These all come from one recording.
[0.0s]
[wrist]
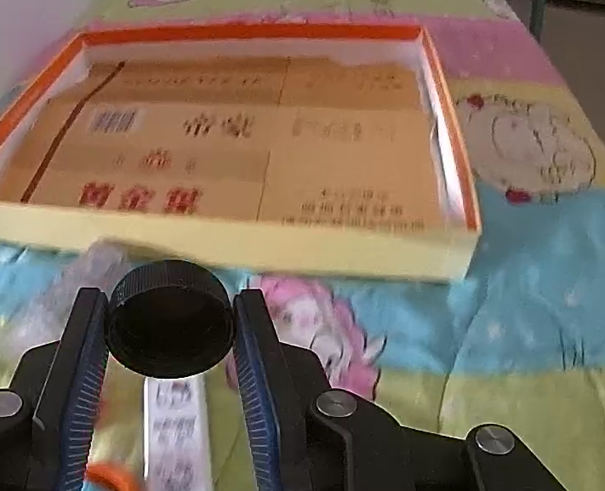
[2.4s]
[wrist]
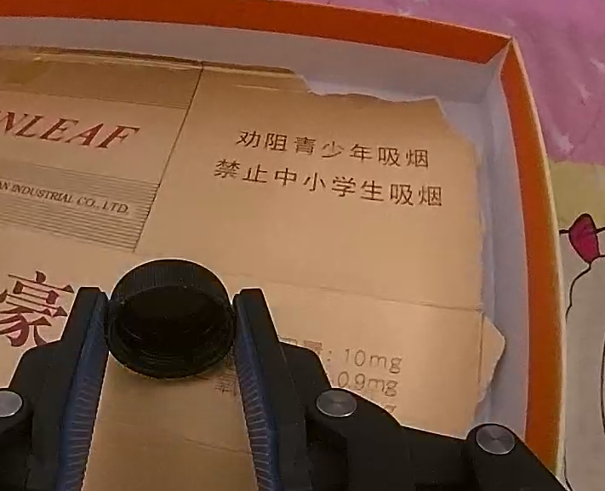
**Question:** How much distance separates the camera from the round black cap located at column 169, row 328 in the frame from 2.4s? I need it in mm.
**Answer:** 118

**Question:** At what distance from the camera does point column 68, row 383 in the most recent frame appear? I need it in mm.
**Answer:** 82

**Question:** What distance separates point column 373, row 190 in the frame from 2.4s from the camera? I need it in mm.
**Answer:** 165

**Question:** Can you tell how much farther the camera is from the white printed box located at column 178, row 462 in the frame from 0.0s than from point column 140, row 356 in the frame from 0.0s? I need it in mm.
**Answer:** 65

